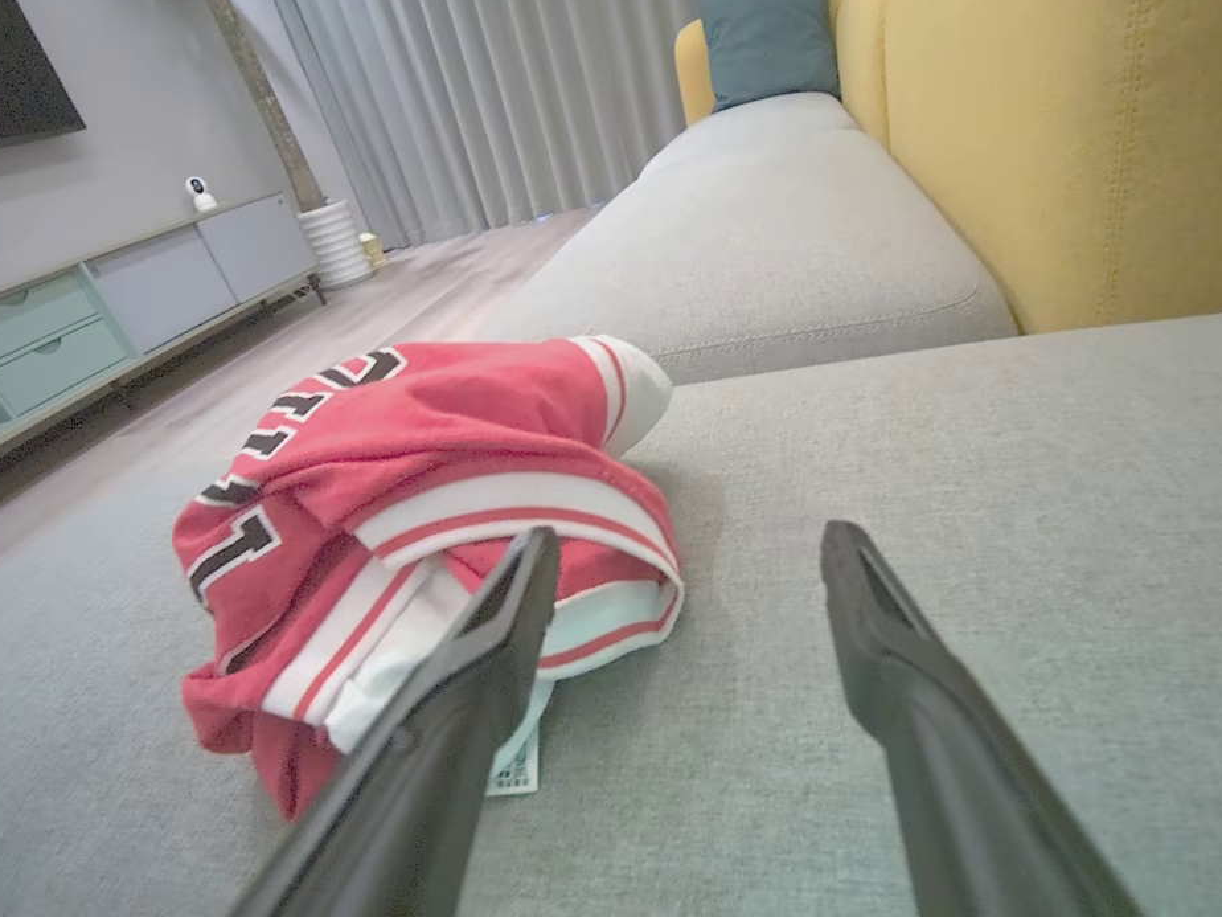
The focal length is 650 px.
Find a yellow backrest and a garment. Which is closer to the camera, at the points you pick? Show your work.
Yellow backrest: at (1196, 125), depth ≈ 38.4 cm
Garment: at (415, 522), depth ≈ 17.1 cm
Comparison: 17.1 < 38.4
Closer to the camera: garment
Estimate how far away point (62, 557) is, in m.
0.41
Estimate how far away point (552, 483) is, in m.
0.18
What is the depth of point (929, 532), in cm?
22.7
